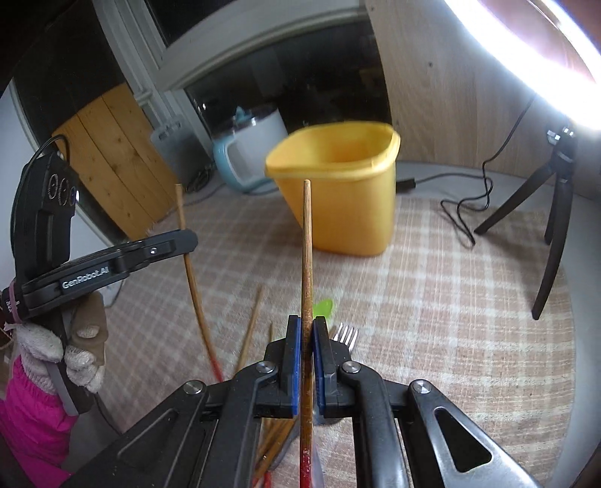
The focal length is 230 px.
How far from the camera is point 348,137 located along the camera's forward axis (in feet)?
0.861

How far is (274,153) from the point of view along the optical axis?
0.836ft

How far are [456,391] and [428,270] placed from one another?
0.148 m

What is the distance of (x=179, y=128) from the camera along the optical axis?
577mm

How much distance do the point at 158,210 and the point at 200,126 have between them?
319mm

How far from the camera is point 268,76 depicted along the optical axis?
0.451 meters

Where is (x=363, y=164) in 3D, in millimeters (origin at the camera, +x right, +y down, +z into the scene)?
(53, -83, 183)

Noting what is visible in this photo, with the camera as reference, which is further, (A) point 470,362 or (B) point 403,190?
(B) point 403,190

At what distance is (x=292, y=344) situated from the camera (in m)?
0.095

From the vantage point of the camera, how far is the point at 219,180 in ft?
2.000

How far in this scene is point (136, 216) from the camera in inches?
20.41

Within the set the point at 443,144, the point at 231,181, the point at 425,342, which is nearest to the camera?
the point at 425,342

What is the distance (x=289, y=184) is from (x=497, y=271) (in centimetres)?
27.7

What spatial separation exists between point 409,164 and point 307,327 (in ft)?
1.382

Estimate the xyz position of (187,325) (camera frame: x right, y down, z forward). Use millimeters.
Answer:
(-176, 100, 313)

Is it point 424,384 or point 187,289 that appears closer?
point 424,384

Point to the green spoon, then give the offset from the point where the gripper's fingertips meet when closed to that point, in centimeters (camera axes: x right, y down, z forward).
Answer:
(323, 308), offset (2.4, 1.9, 13.6)

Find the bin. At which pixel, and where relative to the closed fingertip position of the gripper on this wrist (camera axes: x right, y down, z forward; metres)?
(357, 217), offset (0.057, -0.082, 0.109)

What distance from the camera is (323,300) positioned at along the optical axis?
27.5 centimetres
